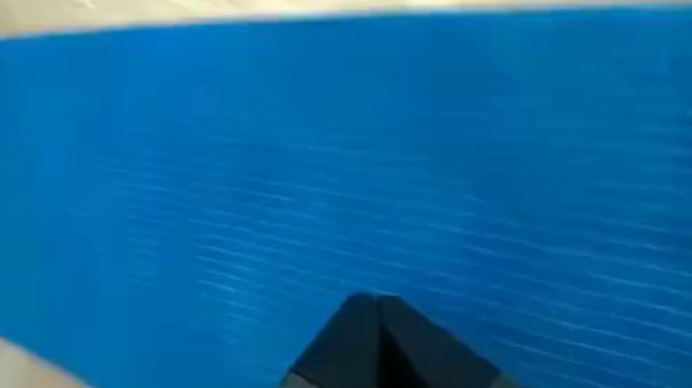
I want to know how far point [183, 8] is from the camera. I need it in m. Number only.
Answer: 0.150
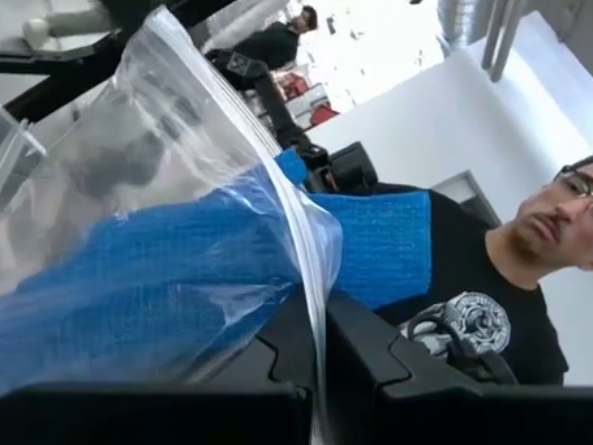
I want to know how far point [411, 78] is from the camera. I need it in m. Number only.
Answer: 3.414
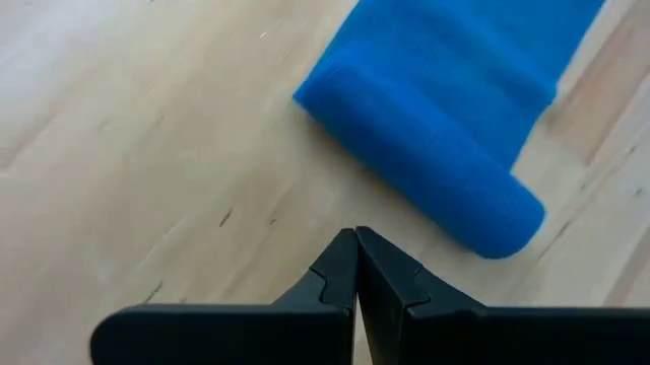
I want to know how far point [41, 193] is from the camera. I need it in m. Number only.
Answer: 0.120
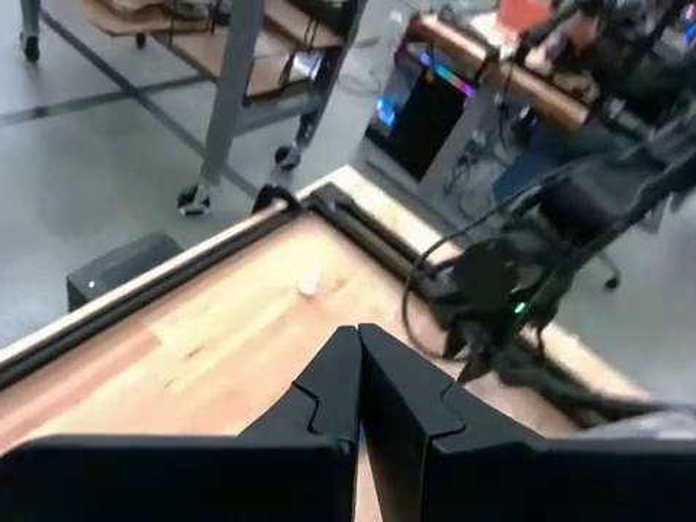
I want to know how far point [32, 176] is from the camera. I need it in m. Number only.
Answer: 1.660
